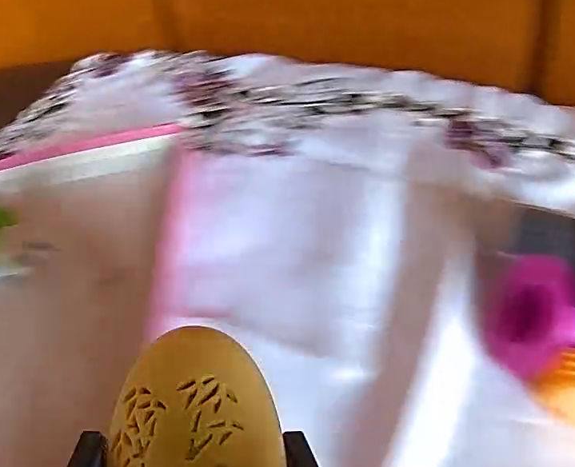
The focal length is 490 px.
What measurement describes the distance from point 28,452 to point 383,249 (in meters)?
0.208

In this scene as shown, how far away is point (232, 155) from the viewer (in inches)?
12.97

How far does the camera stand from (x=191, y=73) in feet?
1.402

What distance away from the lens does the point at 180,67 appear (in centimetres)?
43.9

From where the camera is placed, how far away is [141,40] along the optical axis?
51.6 cm

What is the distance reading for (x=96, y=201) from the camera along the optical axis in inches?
12.05

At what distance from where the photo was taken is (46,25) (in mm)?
525

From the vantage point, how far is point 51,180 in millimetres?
325

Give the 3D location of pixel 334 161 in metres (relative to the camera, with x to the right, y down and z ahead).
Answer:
(0.032, -0.047, 0.320)

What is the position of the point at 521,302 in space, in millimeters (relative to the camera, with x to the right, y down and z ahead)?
(112, 28, 214)

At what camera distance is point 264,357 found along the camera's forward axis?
221 mm

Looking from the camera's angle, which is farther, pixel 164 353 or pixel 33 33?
pixel 33 33

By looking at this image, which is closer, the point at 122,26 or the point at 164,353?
the point at 164,353

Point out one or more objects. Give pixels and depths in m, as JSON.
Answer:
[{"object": "dark box", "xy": [558, 243], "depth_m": 0.218}, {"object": "tray", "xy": [74, 147], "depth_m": 0.319}]

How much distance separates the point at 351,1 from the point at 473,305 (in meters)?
0.313

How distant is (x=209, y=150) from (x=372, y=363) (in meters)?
0.189

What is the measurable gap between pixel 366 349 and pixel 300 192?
113 mm

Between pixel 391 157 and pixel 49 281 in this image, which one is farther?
pixel 391 157
